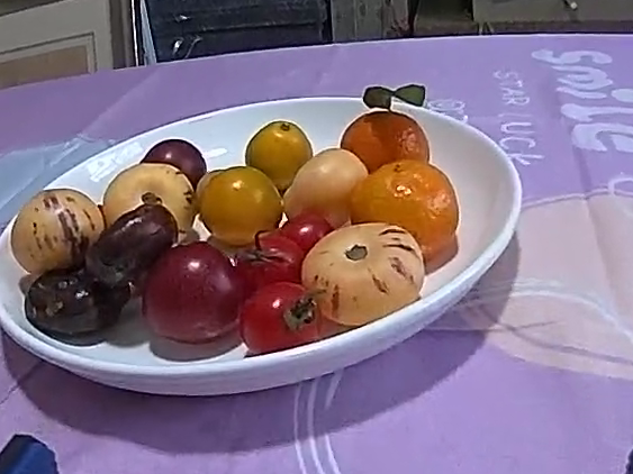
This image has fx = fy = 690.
Q: Which half of the photo could be discarded by mistake without losing the red plum, right or left?
A: right
Q: An arrow drawn on the photo from the red plum to the striped cream fruit near <363, 275> points which way horizontally, left or right?
A: right
Q: If the photo were mistakenly rotated 180 degrees and then flipped top-to-bottom, which side of centre would the dark purple fruit near <75, 302> be on, left or right?
A: right
Q: If this photo were flipped left-to-right, would the dark purple fruit near <75, 302> appear to the right or left of the striped cream fruit near <363, 275>?
A: right
